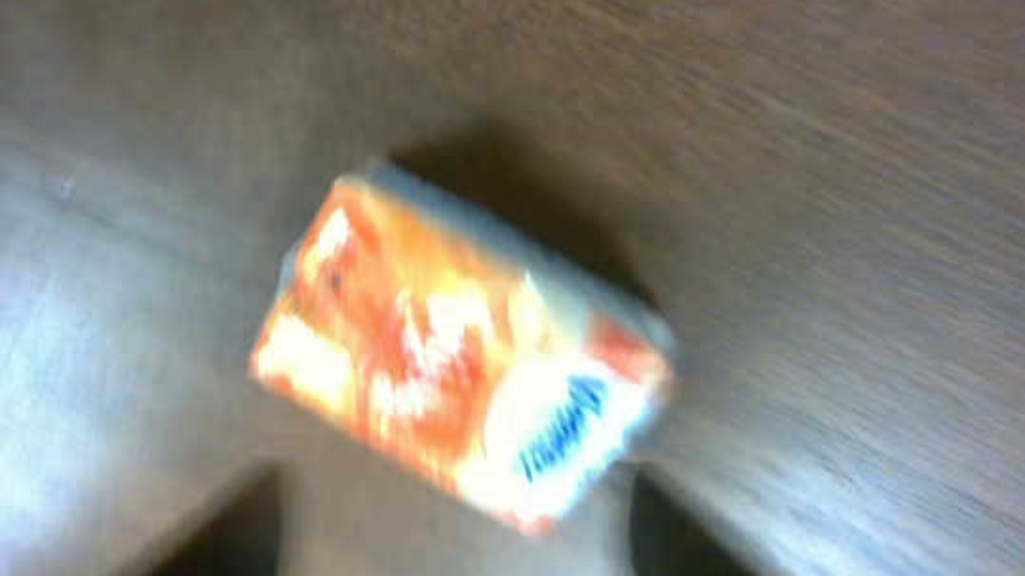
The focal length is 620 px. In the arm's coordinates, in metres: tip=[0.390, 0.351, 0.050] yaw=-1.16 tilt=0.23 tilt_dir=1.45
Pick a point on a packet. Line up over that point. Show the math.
Packet: at (453, 345)
Spot straight below the gripper: (477, 407)
Error right in the picture ≈ -0.005 m
Error up in the picture ≈ 0.012 m
Picture right, in the arm's axes = (cos(yaw), sin(yaw)) = (cos(-1.16), sin(-1.16)) = (0.399, -0.917)
Picture up, in the arm's axes = (-sin(yaw), cos(yaw)) = (0.917, 0.399)
Move = error right * picture right + error up * picture up = -0.005 * (0.399, -0.917) + 0.012 * (0.917, 0.399) = (0.009, 0.009) m
New position = tip + move = (0.390, 0.351) + (0.009, 0.009) = (0.399, 0.360) m
Length of the move = sqrt(0.009^2 + 0.009^2) = 0.013 m
Already lined up (within 0.02 m)? 0.013 < 0.02, so yes
